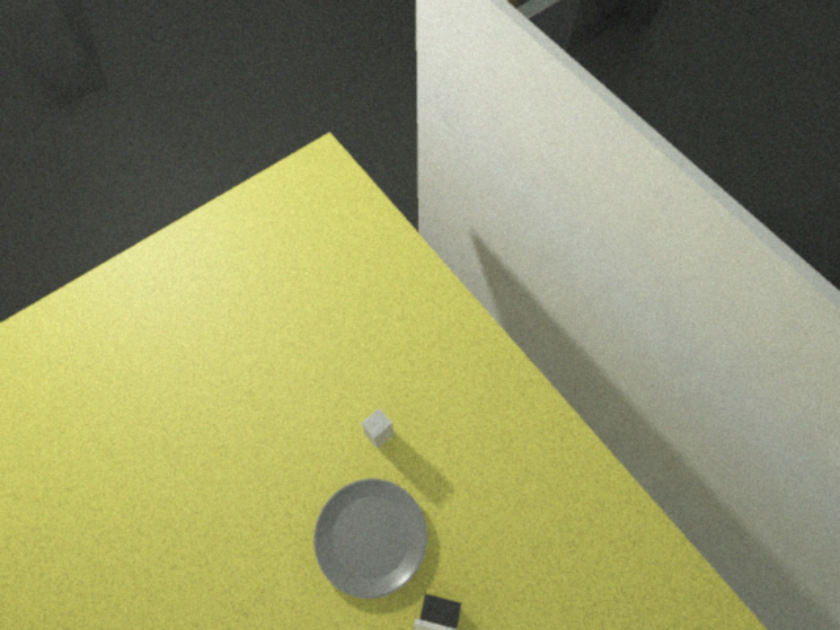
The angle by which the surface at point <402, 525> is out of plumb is 88°.
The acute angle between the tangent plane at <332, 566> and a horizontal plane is 24°.
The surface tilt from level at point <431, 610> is 0°.
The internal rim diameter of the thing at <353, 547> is 16 cm.
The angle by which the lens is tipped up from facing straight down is 24°.
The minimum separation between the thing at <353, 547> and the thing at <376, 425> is 5 cm.
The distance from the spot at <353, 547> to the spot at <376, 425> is 19 cm.
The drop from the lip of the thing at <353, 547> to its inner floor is 1 cm.
